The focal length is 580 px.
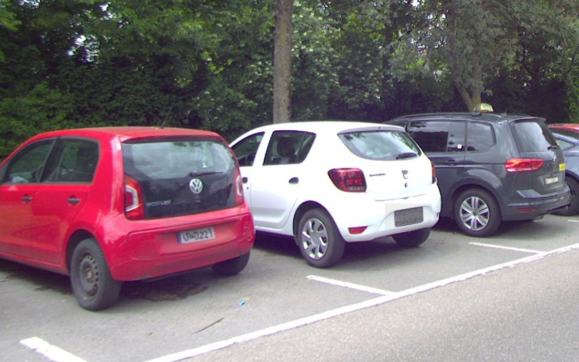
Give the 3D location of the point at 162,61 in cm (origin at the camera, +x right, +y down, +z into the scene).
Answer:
(-346, -319, 1621)

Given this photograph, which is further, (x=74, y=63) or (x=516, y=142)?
(x=74, y=63)

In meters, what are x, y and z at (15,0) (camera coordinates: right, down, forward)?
(-6.84, -4.37, 14.95)

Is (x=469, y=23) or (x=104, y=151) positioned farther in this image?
(x=469, y=23)

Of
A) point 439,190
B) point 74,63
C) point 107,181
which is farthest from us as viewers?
point 74,63

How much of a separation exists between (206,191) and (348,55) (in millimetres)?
15070

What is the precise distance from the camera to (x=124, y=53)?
1455cm

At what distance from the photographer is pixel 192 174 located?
17.5 feet

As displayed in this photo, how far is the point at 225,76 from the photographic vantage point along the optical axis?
1687 cm

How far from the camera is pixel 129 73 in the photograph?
1517 centimetres

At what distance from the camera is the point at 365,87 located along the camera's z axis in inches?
768

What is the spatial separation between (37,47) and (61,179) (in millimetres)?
11565

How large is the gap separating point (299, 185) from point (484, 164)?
2.73 metres

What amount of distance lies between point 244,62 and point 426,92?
8.05 meters

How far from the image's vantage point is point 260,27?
16218mm

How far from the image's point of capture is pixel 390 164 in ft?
20.3

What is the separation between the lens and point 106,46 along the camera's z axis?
14.6m

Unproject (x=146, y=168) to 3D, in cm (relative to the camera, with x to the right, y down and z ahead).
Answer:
(-128, -12, 544)

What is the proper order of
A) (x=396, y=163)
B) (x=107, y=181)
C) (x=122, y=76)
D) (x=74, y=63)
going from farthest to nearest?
(x=74, y=63), (x=122, y=76), (x=396, y=163), (x=107, y=181)

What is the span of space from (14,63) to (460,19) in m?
10.3

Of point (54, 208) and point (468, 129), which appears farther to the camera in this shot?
point (468, 129)

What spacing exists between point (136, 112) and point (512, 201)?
10.7 metres

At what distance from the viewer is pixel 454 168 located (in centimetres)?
787
